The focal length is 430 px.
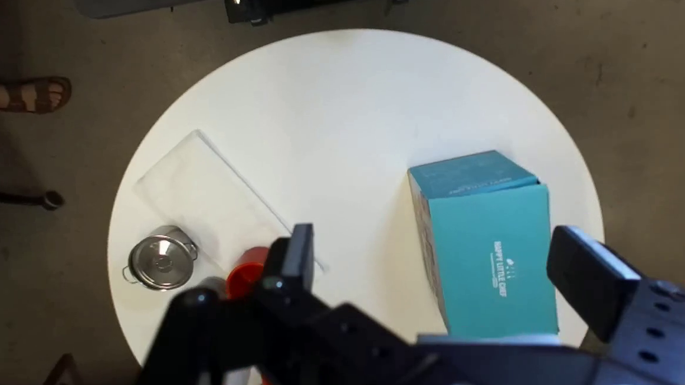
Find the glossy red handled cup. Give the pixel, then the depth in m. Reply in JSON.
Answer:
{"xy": [244, 276], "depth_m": 0.730}

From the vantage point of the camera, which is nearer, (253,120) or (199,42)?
(253,120)

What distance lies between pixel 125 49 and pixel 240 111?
3.227ft

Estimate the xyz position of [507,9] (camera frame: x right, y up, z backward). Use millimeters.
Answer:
(550, 612, -1436)

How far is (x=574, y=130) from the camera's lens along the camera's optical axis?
1.55 metres

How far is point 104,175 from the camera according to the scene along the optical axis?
1.59 m

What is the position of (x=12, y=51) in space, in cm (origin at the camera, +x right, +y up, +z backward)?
(-110.1, 47.1, -145.8)

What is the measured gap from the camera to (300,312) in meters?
0.10

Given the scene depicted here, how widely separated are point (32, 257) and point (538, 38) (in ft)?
6.65

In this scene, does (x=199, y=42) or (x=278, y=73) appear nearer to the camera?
(x=278, y=73)

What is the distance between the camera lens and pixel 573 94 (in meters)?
1.52

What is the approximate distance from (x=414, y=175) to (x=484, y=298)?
0.706ft

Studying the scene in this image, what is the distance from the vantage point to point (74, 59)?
146.2 centimetres

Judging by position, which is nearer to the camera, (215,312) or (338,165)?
(215,312)

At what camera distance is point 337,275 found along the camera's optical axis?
802 millimetres

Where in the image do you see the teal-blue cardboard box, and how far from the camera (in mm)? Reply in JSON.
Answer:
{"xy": [469, 176], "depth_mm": 647}

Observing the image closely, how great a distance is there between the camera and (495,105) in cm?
71.5

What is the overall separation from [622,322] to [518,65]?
61.79 inches

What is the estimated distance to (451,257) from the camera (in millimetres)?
607
